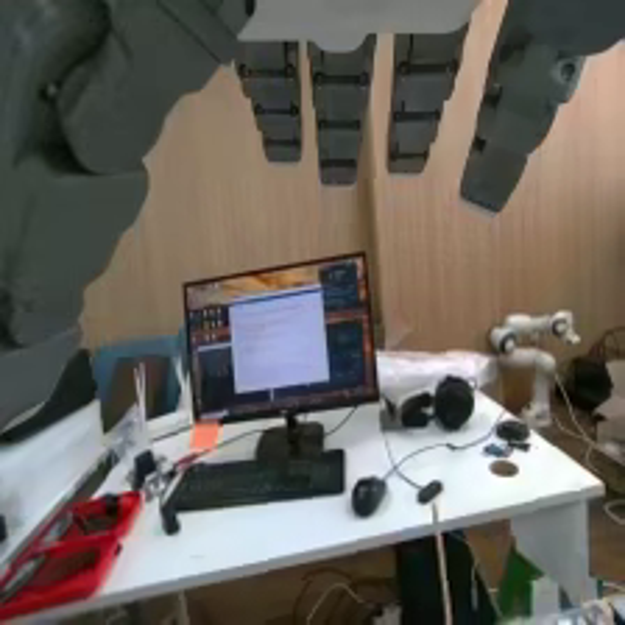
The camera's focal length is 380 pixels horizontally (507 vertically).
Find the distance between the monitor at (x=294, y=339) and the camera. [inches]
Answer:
roughly 42.2in
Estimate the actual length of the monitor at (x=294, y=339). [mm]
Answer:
roughly 522mm
